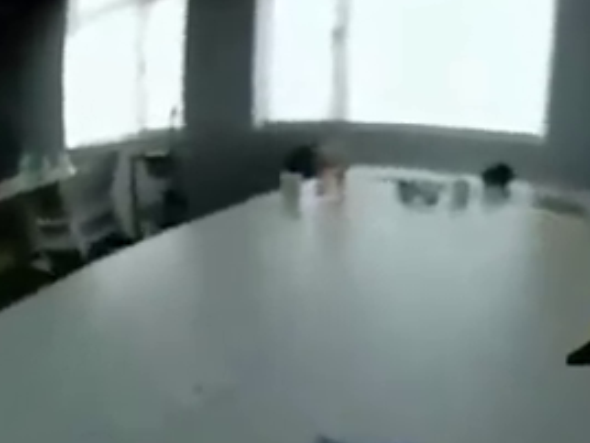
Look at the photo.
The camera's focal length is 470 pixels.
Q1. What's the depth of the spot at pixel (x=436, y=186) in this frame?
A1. Approximately 59.6 inches.

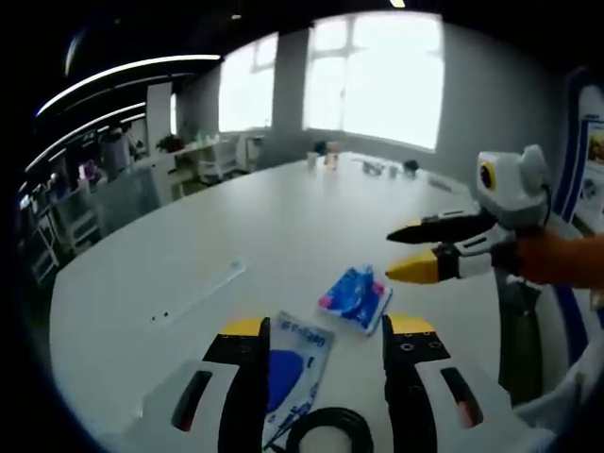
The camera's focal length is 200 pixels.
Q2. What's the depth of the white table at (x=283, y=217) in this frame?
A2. Approximately 24.8 inches.

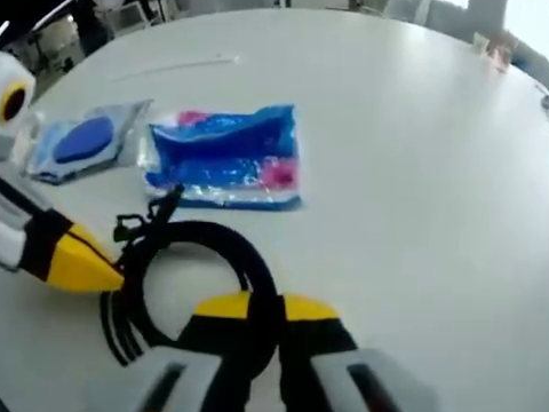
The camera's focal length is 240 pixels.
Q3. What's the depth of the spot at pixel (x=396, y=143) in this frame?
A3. Approximately 8.4 inches.

